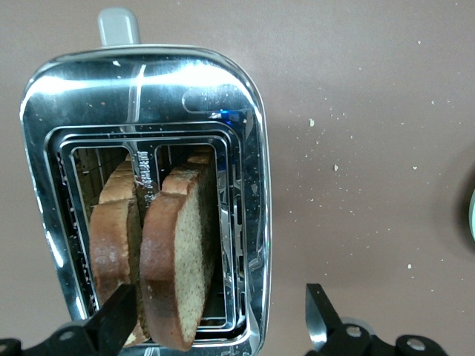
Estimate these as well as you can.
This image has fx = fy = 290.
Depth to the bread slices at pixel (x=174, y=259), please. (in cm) 15.0
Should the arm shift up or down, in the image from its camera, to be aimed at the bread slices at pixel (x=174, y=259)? up
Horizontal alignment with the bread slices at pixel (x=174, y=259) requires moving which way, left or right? left
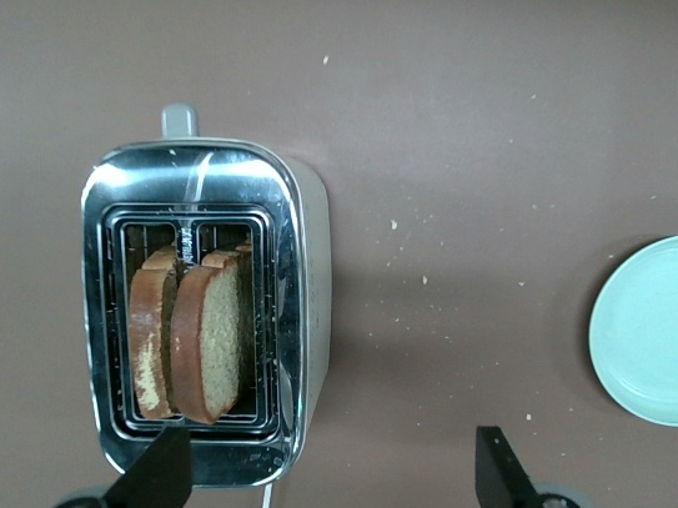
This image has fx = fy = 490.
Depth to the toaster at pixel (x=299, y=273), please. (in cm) 32.6
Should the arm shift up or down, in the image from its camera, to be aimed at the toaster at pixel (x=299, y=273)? up
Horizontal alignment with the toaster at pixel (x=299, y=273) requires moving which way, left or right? left
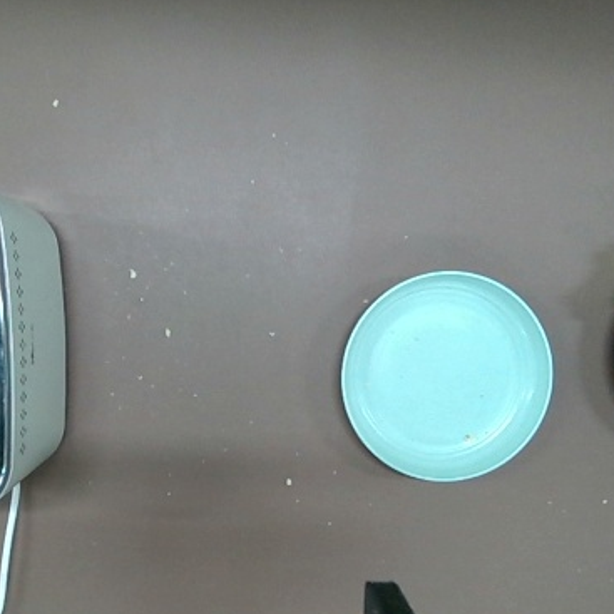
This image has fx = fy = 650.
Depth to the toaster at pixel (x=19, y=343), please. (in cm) 47.5
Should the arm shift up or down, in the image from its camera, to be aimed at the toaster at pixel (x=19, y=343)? up
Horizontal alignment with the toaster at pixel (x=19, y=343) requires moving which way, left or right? left
